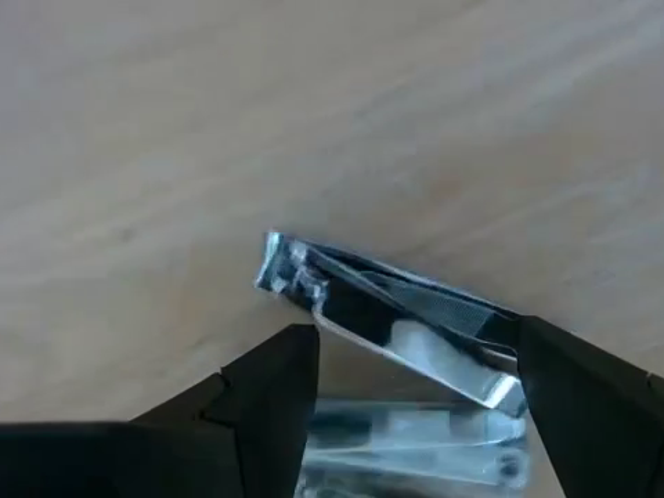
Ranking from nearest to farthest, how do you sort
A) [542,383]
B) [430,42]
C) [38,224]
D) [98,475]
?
1. [98,475]
2. [542,383]
3. [430,42]
4. [38,224]

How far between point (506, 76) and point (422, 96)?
0.02 m

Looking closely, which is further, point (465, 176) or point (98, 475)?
point (465, 176)

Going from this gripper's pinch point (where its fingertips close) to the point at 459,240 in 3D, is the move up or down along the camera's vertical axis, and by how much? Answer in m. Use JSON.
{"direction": "up", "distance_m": 0.023}

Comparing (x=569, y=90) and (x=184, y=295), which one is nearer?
(x=569, y=90)

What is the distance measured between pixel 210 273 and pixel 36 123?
0.195 feet

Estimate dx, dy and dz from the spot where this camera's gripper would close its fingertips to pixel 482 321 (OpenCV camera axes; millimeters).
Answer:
(18, -1, 5)

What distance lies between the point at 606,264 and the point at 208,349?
0.11m

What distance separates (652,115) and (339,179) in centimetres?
8.1

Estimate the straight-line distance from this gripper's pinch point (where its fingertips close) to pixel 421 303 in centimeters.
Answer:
0.9

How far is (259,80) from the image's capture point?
0.12 meters

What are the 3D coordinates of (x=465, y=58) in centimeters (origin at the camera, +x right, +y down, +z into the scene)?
(3.3, -4.7, 10.8)

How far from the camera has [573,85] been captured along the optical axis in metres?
0.11

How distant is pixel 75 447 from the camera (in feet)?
0.12

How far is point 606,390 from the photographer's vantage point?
67 mm

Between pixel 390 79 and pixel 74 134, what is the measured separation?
84mm

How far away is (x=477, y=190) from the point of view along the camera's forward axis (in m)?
0.11

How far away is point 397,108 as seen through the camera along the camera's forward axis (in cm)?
11.2

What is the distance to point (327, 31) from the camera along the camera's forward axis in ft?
0.37

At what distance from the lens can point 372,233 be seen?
0.12 metres

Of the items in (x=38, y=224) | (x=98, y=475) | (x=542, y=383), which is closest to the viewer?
(x=98, y=475)

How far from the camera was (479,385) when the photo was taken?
0.372ft

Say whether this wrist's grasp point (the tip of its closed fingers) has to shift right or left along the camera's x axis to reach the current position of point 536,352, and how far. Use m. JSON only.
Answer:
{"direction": "right", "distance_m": 0.022}

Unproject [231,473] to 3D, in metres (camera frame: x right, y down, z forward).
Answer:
(-0.013, 0.029, 0.058)

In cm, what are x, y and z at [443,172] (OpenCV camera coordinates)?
(2.9, -2.0, 11.4)

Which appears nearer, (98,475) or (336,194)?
(98,475)
